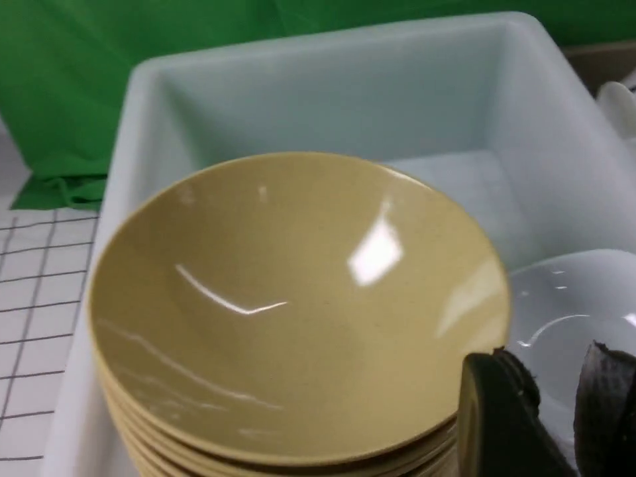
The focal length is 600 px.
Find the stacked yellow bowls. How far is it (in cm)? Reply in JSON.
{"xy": [292, 297], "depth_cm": 40.1}
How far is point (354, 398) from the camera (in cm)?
34.5
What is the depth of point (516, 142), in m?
0.61
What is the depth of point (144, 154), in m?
0.51
